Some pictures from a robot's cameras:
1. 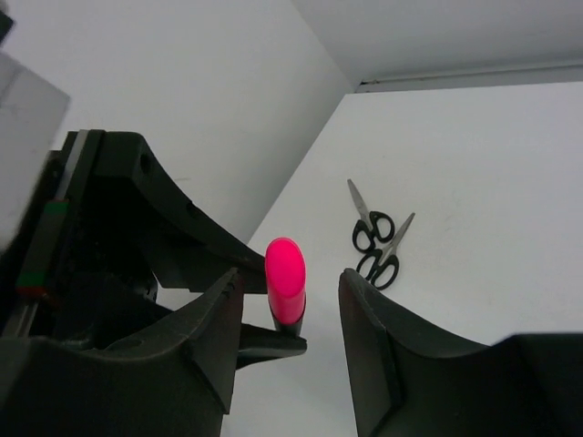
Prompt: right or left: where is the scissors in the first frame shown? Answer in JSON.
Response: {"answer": "right"}

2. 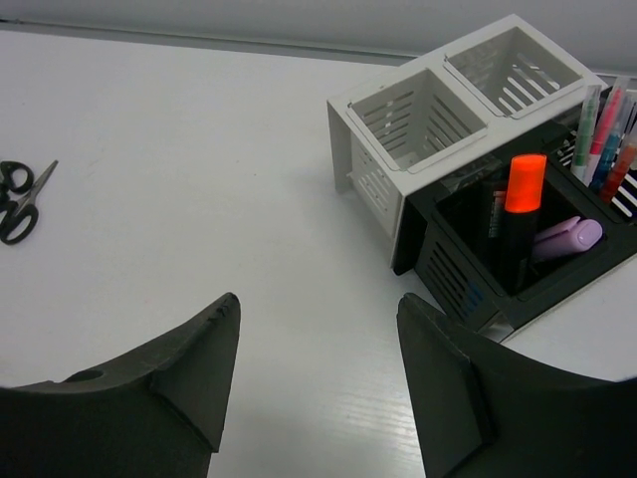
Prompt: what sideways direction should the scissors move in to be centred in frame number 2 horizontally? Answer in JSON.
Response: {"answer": "right"}

